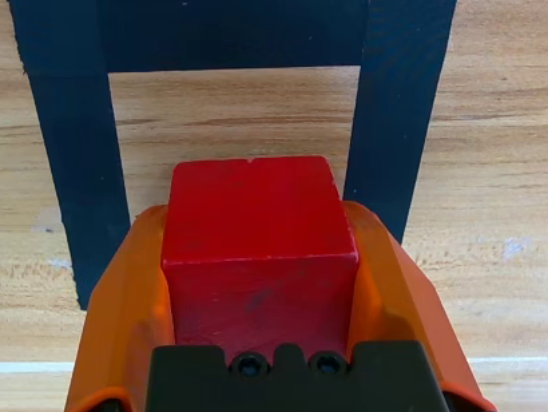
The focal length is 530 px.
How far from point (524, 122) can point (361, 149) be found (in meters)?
0.042

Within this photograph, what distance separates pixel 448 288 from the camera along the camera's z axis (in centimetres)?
17.7

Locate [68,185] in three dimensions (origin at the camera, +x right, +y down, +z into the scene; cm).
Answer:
(-5.8, -0.6, 14.3)

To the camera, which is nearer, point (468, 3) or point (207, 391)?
point (207, 391)

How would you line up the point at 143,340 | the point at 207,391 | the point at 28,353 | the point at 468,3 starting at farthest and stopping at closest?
the point at 28,353 > the point at 468,3 > the point at 143,340 > the point at 207,391

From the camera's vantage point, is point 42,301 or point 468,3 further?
point 42,301

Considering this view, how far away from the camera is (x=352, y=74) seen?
132 millimetres

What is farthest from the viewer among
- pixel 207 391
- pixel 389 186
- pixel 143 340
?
pixel 389 186

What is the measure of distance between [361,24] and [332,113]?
0.023 metres

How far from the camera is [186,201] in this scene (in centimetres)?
12.2

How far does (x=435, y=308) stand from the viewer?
104mm

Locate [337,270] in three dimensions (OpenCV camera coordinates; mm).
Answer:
(13, 13, 112)

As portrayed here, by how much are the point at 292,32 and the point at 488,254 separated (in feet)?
0.311

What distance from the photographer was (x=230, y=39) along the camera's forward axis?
0.124 m

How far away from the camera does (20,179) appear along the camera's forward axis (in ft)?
0.461

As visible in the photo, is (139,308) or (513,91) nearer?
(139,308)

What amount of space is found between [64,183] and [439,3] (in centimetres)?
10.6

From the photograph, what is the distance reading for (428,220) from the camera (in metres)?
0.160

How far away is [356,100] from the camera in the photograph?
0.445 ft

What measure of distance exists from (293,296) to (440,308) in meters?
0.030

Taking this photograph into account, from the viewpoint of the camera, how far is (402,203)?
6.13 inches

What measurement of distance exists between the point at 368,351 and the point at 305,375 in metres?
0.011

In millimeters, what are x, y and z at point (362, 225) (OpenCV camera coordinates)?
(20, 4, 125)
